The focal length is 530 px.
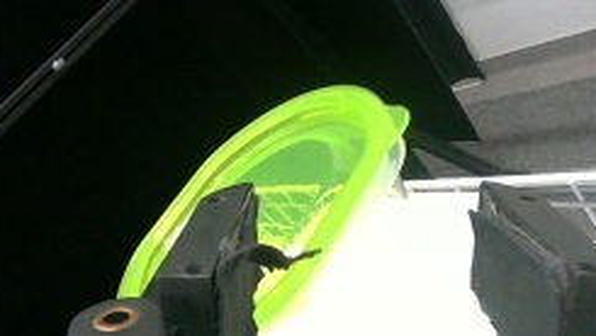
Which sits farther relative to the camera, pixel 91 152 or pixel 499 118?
pixel 499 118

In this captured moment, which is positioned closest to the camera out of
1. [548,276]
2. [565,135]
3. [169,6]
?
[548,276]

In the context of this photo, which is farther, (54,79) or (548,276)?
(54,79)

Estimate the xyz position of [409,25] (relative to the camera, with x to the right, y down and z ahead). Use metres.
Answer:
(0.280, -0.352, 1.320)

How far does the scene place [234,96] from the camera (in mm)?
1352

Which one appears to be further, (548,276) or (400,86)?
(400,86)

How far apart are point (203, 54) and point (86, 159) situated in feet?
1.226

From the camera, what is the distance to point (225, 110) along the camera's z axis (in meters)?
1.335

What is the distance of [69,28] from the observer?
3.713 ft

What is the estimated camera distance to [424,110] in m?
1.502

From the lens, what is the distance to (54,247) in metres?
1.090

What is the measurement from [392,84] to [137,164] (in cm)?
71.7

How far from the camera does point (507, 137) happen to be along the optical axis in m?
1.583

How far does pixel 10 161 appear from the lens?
105.0 cm

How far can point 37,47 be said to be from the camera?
3.597 ft

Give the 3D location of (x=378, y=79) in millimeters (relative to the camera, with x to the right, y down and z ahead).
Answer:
(226, -247, 1485)

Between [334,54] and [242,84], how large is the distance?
0.938 ft

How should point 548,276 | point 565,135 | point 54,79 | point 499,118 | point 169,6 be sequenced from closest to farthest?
point 548,276
point 54,79
point 169,6
point 565,135
point 499,118

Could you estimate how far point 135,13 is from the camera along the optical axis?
120.3cm

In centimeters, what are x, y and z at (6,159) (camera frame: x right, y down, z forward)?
(-56.2, -1.5, 104.6)

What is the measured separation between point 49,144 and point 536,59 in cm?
149.7

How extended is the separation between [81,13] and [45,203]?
0.404 m

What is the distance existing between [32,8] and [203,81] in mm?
382
